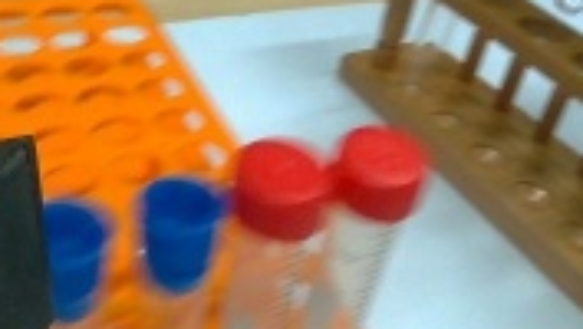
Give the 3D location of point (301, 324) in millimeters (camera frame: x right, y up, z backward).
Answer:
(3, -40, -182)

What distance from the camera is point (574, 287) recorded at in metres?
0.291

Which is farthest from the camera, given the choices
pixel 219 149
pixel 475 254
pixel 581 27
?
pixel 581 27

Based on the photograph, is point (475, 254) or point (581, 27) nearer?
point (475, 254)

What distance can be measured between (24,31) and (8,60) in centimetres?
2.6

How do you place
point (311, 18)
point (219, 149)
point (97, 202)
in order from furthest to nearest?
point (311, 18)
point (219, 149)
point (97, 202)

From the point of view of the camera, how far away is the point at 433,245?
0.309 meters

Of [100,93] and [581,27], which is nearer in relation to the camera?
[100,93]

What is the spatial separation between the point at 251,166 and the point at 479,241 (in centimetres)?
20.0

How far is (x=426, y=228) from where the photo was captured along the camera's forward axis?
31.8 centimetres

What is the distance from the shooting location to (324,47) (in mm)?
433

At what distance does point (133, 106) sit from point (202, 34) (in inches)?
6.23

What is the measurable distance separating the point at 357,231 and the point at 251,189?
0.098ft

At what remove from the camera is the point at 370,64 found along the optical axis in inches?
15.49

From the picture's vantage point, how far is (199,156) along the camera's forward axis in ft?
0.855

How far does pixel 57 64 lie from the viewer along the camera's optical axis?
0.290 m

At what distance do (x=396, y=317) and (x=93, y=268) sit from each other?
17.1 cm

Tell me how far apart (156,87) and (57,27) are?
5.8cm

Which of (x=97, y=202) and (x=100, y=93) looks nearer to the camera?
(x=97, y=202)

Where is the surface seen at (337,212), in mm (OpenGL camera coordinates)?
(10, -10, -155)

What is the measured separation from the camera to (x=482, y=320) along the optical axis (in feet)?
0.918

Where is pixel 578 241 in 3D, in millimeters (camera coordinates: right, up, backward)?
(124, -33, -304)

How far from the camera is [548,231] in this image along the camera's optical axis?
304mm
